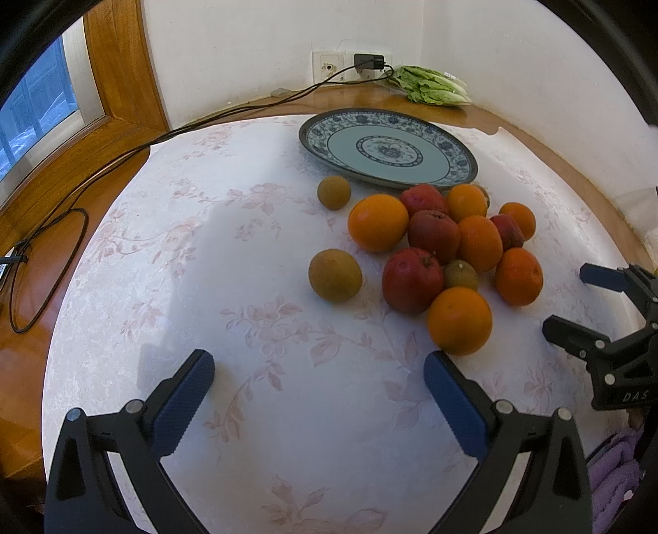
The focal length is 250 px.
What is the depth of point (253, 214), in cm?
16.9
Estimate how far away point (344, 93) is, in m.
0.41
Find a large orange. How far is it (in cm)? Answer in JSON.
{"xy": [460, 321], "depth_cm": 9.0}
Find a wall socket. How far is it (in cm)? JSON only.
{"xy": [327, 63], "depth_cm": 41.9}
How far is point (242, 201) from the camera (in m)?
0.18
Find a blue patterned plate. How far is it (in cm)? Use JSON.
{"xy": [391, 149], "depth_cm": 22.3}
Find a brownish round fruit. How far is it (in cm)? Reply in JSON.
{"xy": [334, 273], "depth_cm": 11.5}
